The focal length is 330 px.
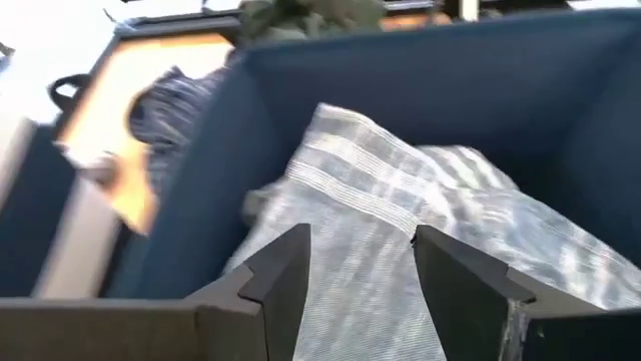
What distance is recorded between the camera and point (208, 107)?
18.3 centimetres

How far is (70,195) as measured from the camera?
0.272 m

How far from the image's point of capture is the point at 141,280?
13.6 centimetres

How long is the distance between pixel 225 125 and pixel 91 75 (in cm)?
63.5

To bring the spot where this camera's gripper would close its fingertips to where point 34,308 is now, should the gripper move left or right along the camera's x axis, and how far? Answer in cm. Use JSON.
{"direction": "left", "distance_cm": 4.5}

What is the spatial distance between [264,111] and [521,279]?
0.197m

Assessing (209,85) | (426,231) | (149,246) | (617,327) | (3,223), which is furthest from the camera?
(209,85)

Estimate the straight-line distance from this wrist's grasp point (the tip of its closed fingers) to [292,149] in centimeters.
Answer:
16.2

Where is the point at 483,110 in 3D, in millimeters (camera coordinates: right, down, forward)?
(119, -54, 240)

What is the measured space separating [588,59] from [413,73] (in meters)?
0.118

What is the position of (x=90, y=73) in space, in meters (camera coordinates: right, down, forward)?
(-0.471, -0.222, 0.649)

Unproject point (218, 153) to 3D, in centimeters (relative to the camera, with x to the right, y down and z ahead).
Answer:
(-6.1, -1.7, 18.9)

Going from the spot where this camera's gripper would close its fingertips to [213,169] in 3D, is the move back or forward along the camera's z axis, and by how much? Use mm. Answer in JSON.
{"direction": "forward", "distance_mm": 75}

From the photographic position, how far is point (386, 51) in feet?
0.678

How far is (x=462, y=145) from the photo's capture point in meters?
0.264

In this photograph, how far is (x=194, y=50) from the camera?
0.687 metres

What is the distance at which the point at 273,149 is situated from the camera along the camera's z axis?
24.4cm

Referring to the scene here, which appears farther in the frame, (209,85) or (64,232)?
(209,85)

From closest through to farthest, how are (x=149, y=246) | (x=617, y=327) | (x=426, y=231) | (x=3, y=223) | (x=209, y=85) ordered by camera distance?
(x=617, y=327)
(x=426, y=231)
(x=149, y=246)
(x=3, y=223)
(x=209, y=85)

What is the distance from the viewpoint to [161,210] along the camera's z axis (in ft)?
0.491

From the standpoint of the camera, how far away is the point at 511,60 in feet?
0.700

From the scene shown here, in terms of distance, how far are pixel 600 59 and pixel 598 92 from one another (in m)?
0.025

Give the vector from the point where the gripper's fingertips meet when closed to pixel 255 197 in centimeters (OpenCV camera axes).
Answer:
(-5.4, -1.0, 10.0)

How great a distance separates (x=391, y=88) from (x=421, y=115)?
0.035 meters

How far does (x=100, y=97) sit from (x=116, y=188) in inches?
9.82
